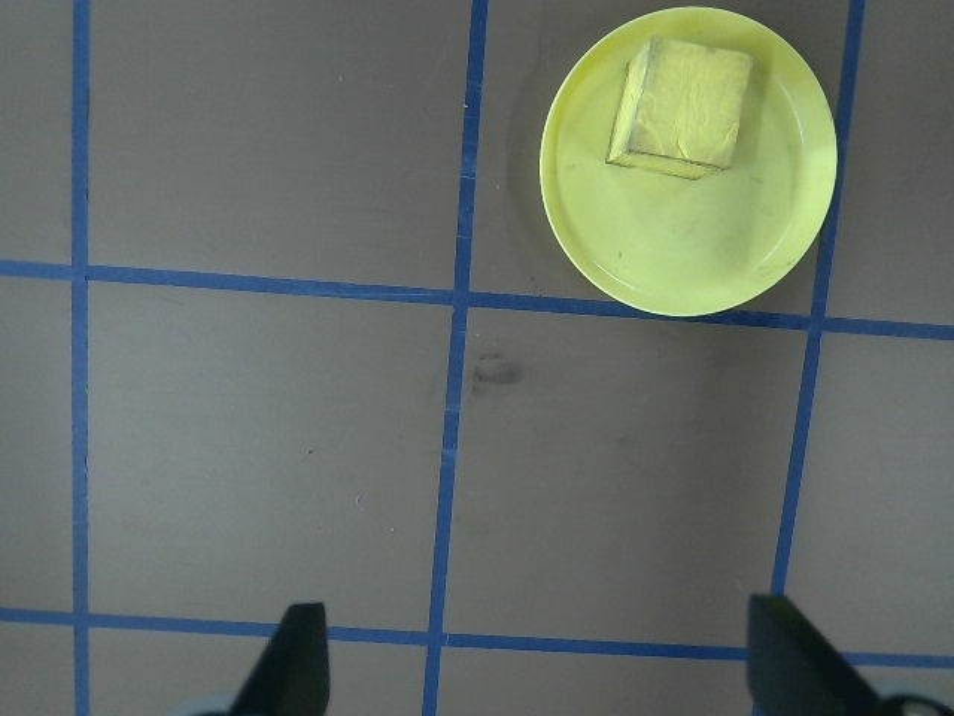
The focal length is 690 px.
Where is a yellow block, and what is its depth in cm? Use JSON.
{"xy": [683, 90], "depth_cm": 37.5}
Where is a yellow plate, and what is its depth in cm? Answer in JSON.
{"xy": [671, 245], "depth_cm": 44.5}
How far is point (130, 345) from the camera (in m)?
0.446
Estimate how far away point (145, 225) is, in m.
0.435
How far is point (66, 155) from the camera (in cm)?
42.8
